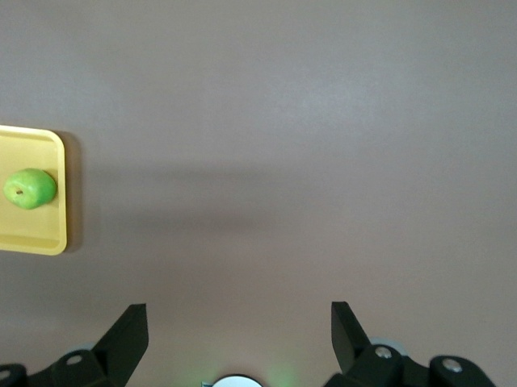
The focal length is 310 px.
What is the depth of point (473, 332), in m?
0.679
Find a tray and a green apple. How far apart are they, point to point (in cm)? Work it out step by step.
Tray: at (36, 231), depth: about 68.2 cm
Green apple: at (29, 189), depth: about 59.5 cm
Gap in the image plane: about 10.5 cm
Depth gap = 68.2 - 59.5 = 8.7 cm
Straight-line distance = sqrt(gap in the image plane^2 + depth gap^2) = sqrt(10.5^2 + 8.7^2) = 13.6 cm
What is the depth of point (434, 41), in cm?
56.0
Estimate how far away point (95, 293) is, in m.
0.714
